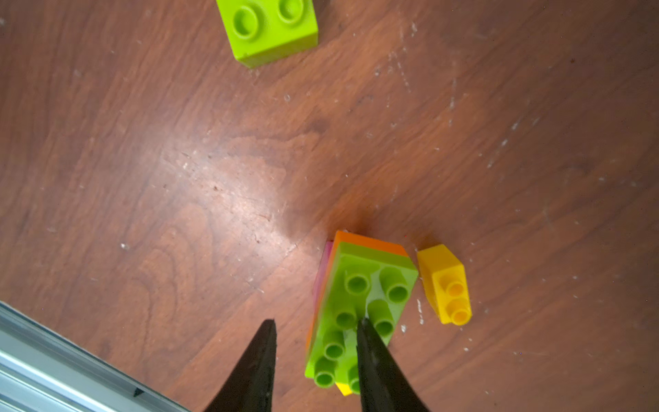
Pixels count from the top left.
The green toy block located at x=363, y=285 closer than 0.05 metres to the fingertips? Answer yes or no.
Yes.

